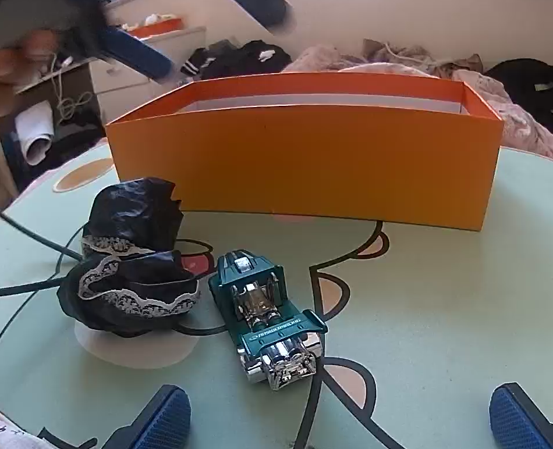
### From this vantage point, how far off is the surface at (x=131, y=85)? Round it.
138 cm

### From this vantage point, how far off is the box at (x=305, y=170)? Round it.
20 cm

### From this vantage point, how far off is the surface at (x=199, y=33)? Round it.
153 cm

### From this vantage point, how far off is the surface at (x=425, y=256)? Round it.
17 cm

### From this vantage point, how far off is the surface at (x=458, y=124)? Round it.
16 cm

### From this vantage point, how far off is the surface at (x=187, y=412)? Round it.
11 cm

